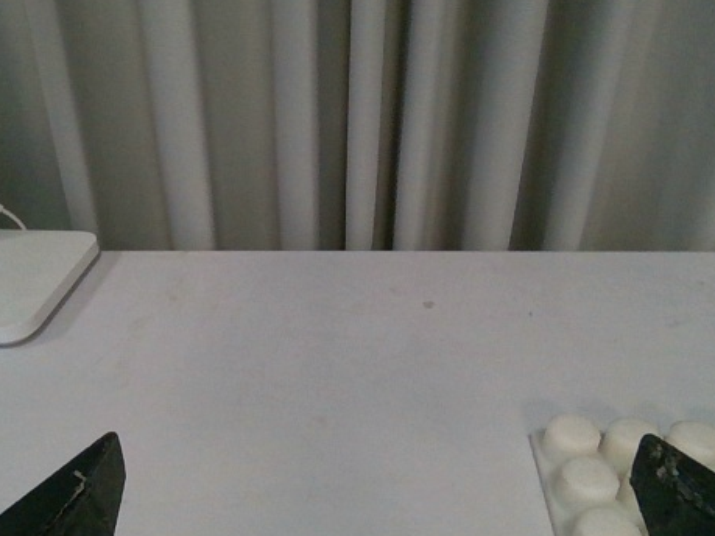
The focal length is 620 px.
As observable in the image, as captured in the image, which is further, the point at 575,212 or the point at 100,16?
the point at 575,212

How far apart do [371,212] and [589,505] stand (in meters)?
0.325

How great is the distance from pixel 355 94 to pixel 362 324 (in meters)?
0.192

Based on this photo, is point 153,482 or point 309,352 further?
point 309,352

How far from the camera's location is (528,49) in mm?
503

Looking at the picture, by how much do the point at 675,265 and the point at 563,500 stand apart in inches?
13.41

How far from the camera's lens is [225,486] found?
0.310 m

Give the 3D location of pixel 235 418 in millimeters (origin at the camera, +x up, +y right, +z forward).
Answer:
(-89, -72, 358)

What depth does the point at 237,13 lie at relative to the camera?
517mm

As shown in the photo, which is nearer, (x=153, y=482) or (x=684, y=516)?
(x=684, y=516)

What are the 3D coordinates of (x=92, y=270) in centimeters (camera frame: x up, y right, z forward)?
(-0.2, -23.4, 53.5)

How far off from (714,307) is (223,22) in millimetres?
457

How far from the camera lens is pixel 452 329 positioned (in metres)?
0.460

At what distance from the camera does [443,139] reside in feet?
1.805

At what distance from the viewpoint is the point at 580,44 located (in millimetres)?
517

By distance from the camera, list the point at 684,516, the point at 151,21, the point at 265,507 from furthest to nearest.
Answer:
the point at 151,21 > the point at 265,507 > the point at 684,516

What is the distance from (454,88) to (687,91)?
19.5cm

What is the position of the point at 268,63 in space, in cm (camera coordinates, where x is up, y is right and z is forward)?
(17.3, -7.6, 53.4)

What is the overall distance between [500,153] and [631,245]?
17.4 centimetres

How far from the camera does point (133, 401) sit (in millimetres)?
369

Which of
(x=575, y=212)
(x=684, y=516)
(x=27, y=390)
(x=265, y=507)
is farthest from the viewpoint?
(x=575, y=212)

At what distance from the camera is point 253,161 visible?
22.57 inches

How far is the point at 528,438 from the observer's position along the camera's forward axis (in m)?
0.354
